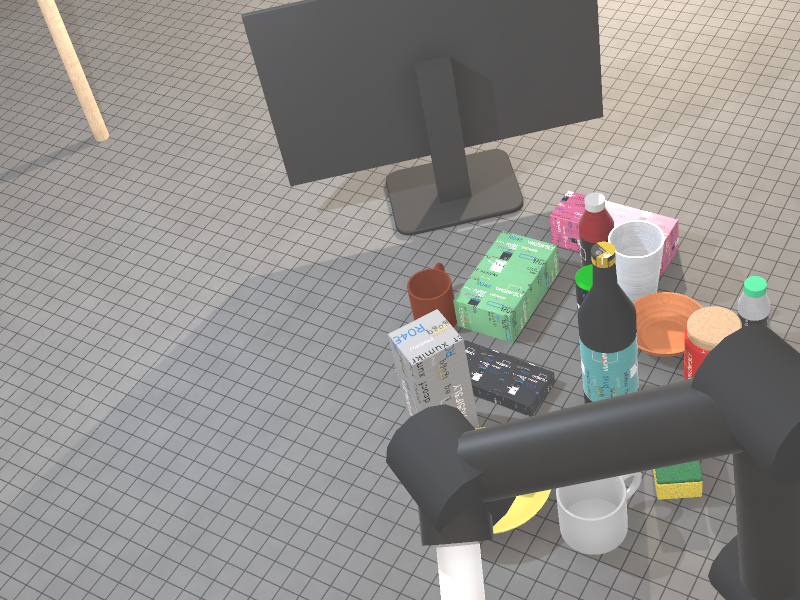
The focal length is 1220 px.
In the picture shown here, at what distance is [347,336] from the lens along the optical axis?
190.4 cm

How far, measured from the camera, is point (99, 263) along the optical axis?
2.122 metres

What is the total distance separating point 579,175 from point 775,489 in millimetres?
1069

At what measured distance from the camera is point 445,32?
1.875m

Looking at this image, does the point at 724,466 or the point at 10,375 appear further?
the point at 10,375

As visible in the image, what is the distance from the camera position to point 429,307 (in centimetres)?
183.1

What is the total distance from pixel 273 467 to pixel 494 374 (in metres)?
0.345

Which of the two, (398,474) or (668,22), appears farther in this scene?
(668,22)

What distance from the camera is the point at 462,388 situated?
1.633 meters

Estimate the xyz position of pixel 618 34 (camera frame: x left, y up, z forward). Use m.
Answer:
(-0.422, 0.513, 2.356)

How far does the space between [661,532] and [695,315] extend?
11.77 inches

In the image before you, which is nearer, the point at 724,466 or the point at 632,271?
the point at 724,466

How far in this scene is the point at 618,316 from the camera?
5.133 feet

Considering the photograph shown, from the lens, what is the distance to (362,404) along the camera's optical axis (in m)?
1.801

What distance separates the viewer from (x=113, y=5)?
8.997 feet

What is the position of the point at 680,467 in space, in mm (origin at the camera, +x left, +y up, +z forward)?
(-365, -218, 1586)

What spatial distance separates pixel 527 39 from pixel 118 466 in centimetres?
90.2

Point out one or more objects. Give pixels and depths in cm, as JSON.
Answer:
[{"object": "cup", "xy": [641, 269], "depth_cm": 178.5}, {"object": "mug", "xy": [432, 293], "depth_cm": 190.1}]
